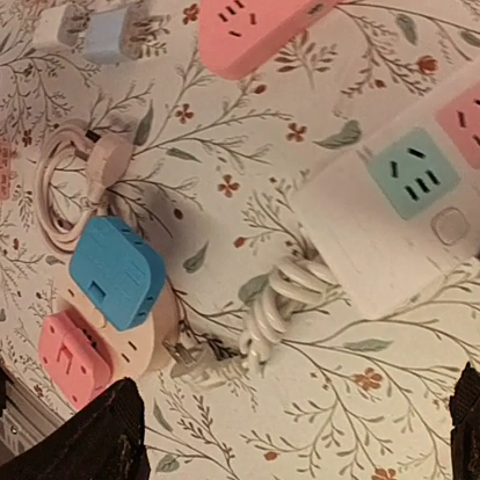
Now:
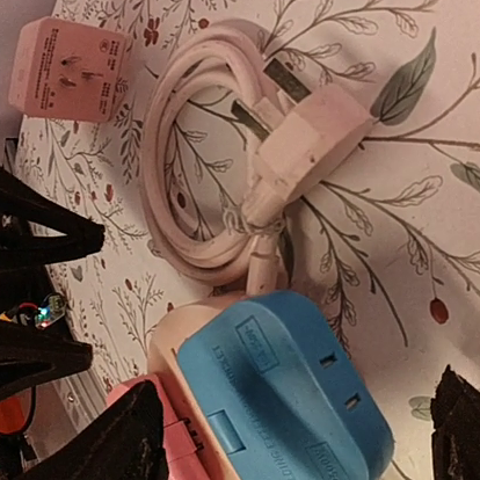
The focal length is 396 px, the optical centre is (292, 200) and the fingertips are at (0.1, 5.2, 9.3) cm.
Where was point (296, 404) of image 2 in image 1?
[117, 251]
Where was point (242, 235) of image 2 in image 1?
[89, 210]
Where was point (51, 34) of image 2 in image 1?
out of view
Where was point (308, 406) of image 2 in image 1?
[122, 249]
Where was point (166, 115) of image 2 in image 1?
[44, 179]
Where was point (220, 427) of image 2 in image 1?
[93, 293]
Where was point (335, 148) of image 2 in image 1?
[114, 155]
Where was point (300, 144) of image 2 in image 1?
[99, 155]
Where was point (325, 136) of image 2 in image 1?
[107, 149]
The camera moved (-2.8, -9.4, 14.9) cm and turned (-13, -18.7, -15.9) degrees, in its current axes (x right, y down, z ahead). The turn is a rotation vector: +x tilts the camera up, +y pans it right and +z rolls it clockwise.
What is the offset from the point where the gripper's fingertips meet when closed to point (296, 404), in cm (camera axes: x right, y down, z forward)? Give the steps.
Same point in image 1: (117, 251)
Lens distortion: large, but it mostly cancels out here
Without the rotation = (117, 251) rotated by (13, 18.7, 15.9) degrees = (260, 132)
Shift in y = 132 - 404 = -272 px
Pixels from centre = 132 - 200 = -68 px
Depth = (focal length · move down - pixels from centre · move ahead) / shift = (396 · (-9.4) - (-68) · 14.9) / (-272) = (-3722.4 - (-1013.2)) / (-272) = -2709.2 / (-272) = 10.0 cm
Right of the camera ≈ 0.1 cm
Down from the camera ≈ 5.6 cm
From the fingertips = (right, down, depth) - fingertips = (0.1, 5.6, 10.0) - (0.1, 5.2, 9.3) = (0.0, 0.4, 0.7) cm
Between the fingers? yes
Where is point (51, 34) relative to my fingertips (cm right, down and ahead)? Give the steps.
Same point in image 1: out of view, so can't triangulate
Depth ≈ 18.5 cm
Right of the camera ≈ -13.9 cm
Down from the camera ≈ -9.6 cm
From the fingertips = (right, down, depth) - fingertips = (-13.9, -9.6, 18.5) - (0.1, 5.2, 9.3) = (-14.0, -14.8, 9.2) cm
Between the fingers? no
